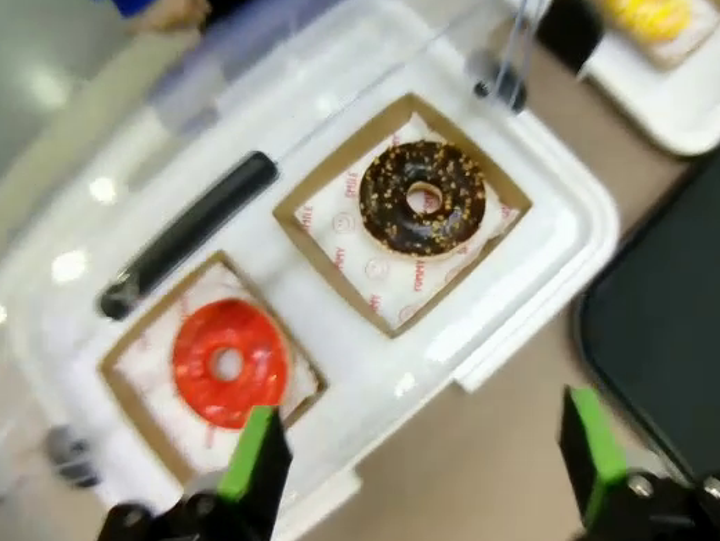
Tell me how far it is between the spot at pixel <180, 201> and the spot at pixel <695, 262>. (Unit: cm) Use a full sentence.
The real-world distance between the spot at pixel <180, 201> and the spot at pixel <695, 262> is approximately 38.7 centimeters.
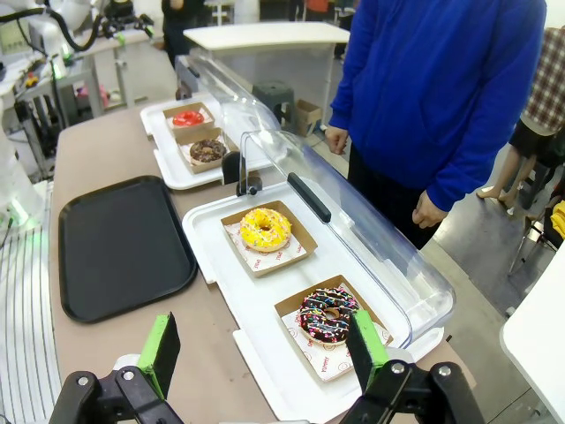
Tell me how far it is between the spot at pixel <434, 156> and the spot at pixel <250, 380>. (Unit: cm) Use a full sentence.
The real-world distance between the spot at pixel <434, 156> and the spot at pixel <250, 380> is approximately 54.3 centimeters.
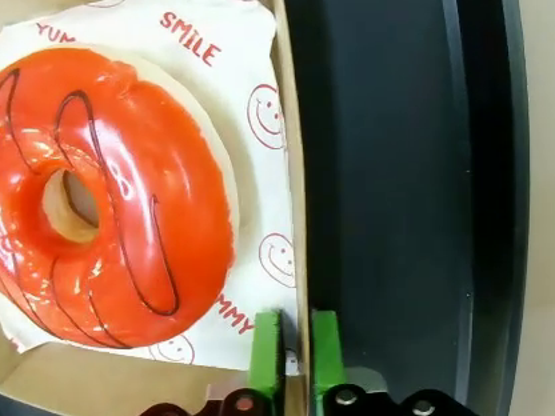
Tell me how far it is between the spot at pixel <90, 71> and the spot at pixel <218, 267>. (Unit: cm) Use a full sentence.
The real-world distance between the spot at pixel <90, 71> and the spot at pixel <218, 267> is approximately 5.9 centimeters.
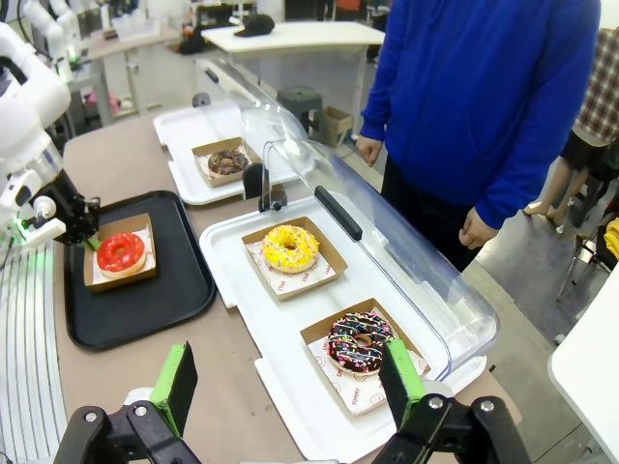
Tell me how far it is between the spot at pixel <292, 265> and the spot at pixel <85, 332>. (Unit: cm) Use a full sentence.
The real-world distance between the spot at pixel <292, 265> and the spot at pixel <85, 332> is approximately 36.3 centimeters.
